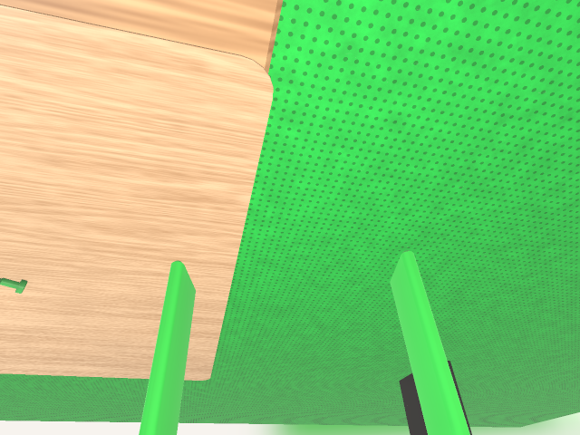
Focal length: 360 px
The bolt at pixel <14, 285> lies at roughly 24.9 centimeters from the camera.
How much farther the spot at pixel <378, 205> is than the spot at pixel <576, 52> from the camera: 39.6 centimeters.
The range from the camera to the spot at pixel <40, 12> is 12.1 centimeters.
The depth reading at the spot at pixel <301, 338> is 214.0 centimeters.
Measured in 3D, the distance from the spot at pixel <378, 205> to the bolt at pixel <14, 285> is 108.2 centimeters.
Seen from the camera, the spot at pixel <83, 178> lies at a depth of 18.0 centimeters.
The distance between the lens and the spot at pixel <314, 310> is 184.1 centimeters.
